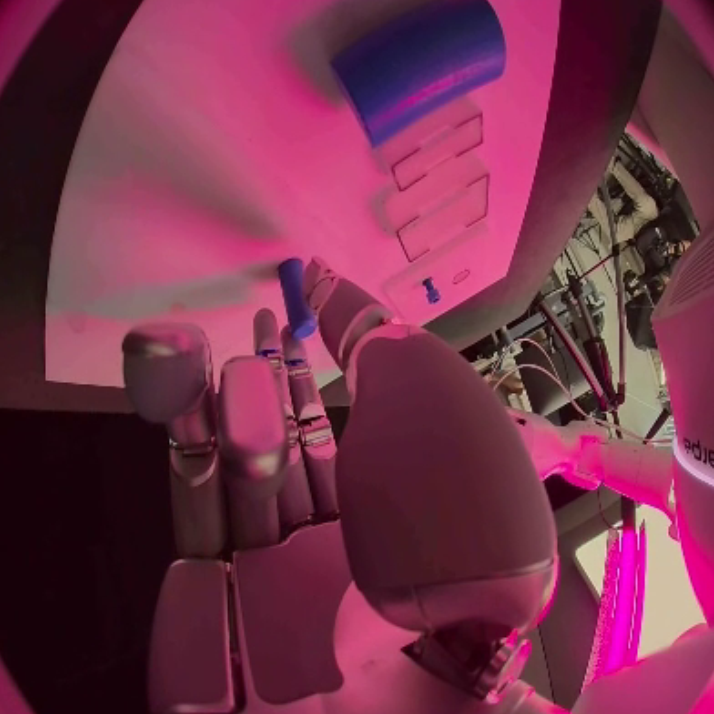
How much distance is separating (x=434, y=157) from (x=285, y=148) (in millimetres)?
77

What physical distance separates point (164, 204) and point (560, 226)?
41.4 centimetres

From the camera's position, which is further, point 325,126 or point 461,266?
point 461,266

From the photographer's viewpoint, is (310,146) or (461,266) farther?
(461,266)

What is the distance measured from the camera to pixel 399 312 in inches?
10.89

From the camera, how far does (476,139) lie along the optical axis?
0.107 m

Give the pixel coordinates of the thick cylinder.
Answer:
(421, 64)

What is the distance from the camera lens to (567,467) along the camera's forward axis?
35.9cm

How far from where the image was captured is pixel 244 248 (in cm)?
13.3

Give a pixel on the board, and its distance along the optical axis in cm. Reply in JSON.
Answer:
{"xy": [201, 177], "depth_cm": 8.8}

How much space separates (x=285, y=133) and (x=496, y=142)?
0.431 feet

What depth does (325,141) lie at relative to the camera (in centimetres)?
10.1

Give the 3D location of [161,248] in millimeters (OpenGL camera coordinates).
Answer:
(-104, 48, -102)

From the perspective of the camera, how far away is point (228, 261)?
13.4cm

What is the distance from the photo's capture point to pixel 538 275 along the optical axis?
388 millimetres

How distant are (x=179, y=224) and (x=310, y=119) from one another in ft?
0.249

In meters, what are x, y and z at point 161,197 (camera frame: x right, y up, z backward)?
(-0.090, 0.060, -0.083)

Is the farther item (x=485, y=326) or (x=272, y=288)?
(x=485, y=326)

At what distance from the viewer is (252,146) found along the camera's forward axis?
89 mm
